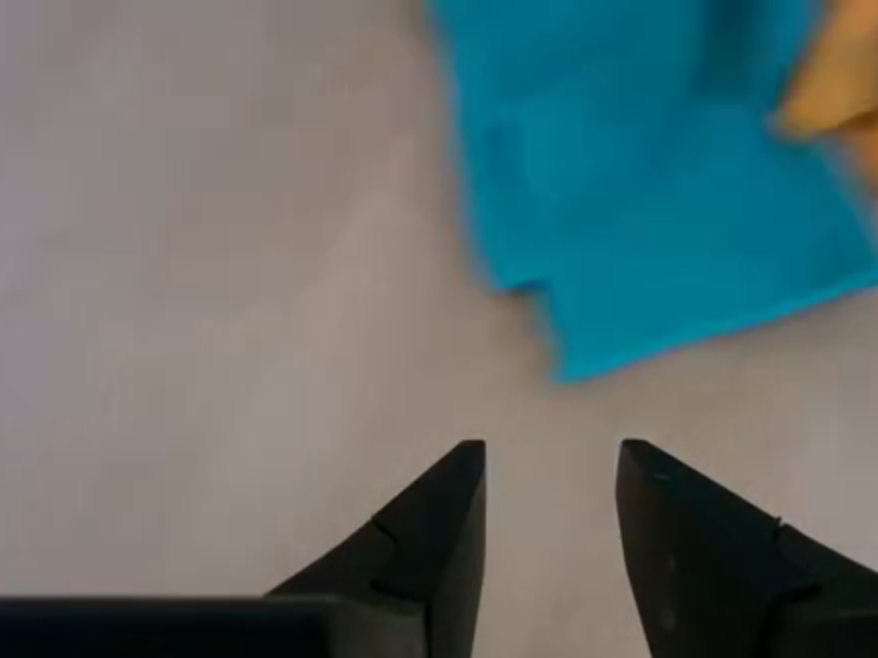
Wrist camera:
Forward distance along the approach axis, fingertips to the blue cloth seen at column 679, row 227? 0.131 metres
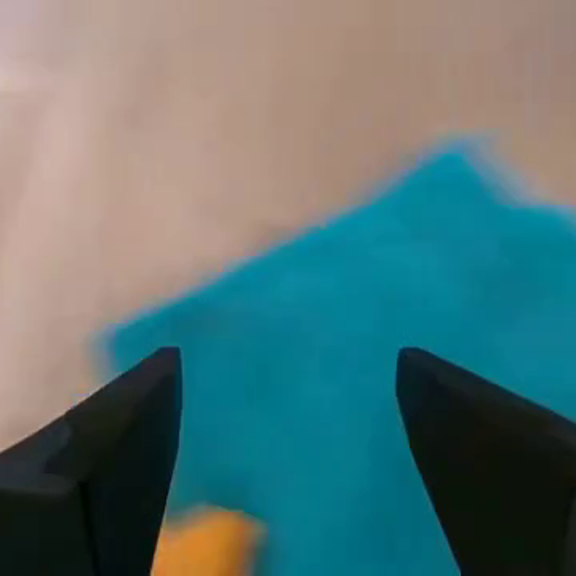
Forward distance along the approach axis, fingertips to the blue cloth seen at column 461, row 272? 0.050 metres
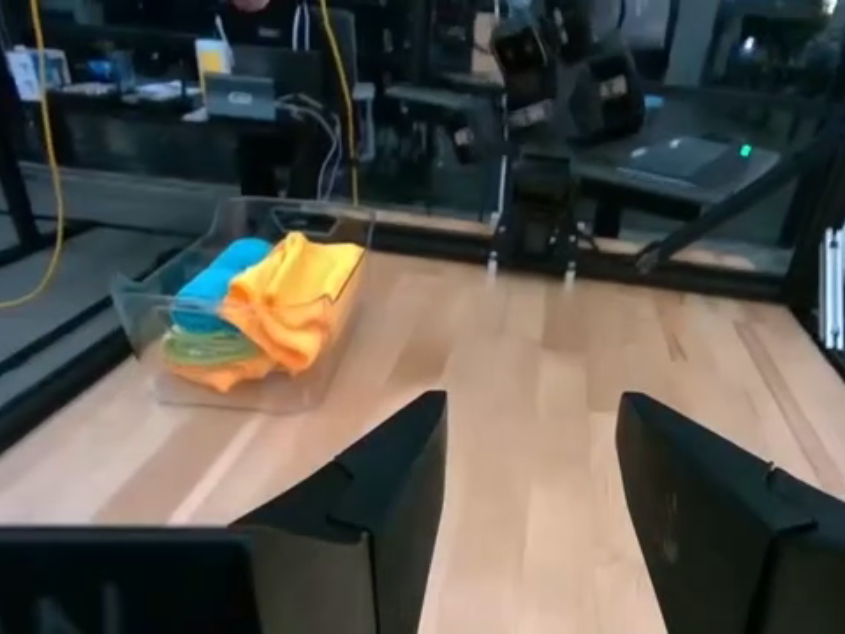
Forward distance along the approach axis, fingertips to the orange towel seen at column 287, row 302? 0.374 metres
